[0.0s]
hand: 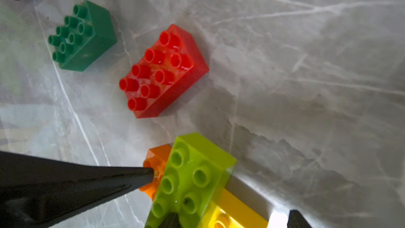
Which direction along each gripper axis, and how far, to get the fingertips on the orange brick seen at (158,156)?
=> 5.2 cm left; 0.8 cm up; 4.3 cm forward
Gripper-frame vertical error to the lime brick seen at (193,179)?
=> 2.1 cm up
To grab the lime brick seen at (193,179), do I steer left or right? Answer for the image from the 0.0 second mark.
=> left
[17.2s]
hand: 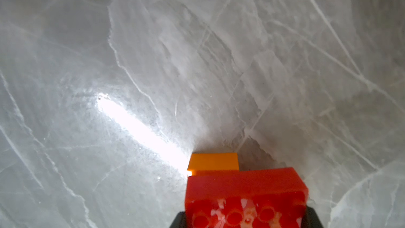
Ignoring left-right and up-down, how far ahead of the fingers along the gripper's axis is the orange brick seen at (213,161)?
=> 3.2 cm
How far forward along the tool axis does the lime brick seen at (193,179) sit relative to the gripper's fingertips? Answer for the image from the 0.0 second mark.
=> 0.7 cm
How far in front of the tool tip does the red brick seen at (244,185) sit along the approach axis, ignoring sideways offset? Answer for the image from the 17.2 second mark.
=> 0.9 cm
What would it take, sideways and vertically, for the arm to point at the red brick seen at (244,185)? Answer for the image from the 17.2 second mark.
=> 0.7 cm right; 1.6 cm up
